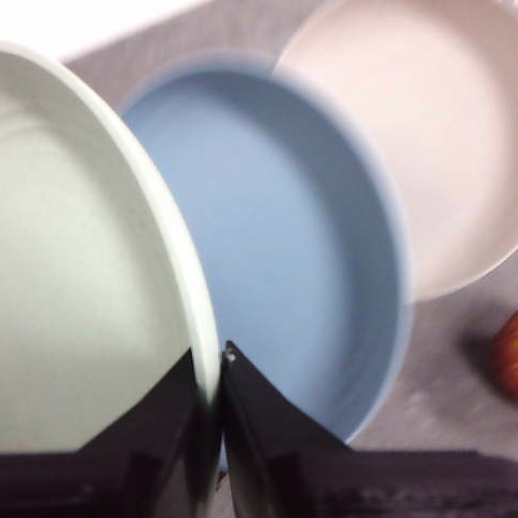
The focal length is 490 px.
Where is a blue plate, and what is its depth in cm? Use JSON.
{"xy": [291, 247], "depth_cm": 23.3}
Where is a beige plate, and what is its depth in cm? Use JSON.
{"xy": [431, 140], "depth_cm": 32.4}
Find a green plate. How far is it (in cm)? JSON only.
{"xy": [22, 259], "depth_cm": 18.2}
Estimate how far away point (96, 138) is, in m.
0.146
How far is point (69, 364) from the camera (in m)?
0.173
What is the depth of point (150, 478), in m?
0.066
